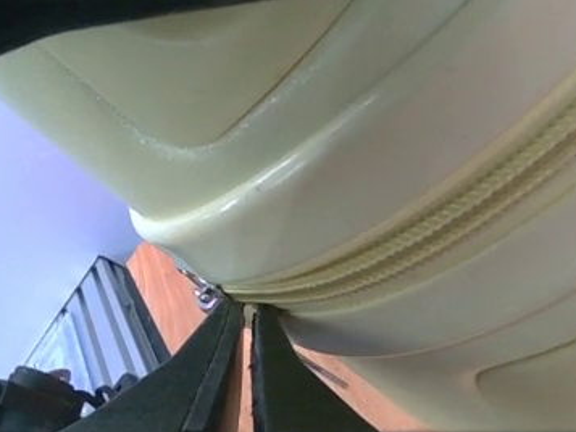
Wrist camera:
What's the camera's distance to the surface at (346,331)?
A: 13.4 centimetres
B: 21.4 centimetres
A
which is nearer, the surface at (81,231) or the surface at (502,24)
A: the surface at (81,231)
B: the surface at (502,24)
B
what is distance of the surface at (358,328) to the camera
A: 13.3 centimetres
B: 30.6 centimetres
C: 20.1 centimetres
A
I'd like the distance from the camera to the surface at (429,263).
A: 11.7 centimetres
B: 6.0 centimetres
C: 22.8 centimetres
D: 44.5 centimetres
A
What's the range from the camera to the surface at (481,76)?
A: 5.8 centimetres
B: 18.0 centimetres
C: 10.2 centimetres
D: 3.3 centimetres
C
Could you estimate how far the surface at (310,282) is from the camera?
A: 5.5 centimetres
B: 8.3 centimetres
C: 12.6 centimetres
C
Kindly provide the distance between the surface at (81,231) and the surface at (502,24).
A: 316.9 centimetres
B: 149.7 centimetres
C: 70.7 centimetres
D: 33.4 centimetres
C
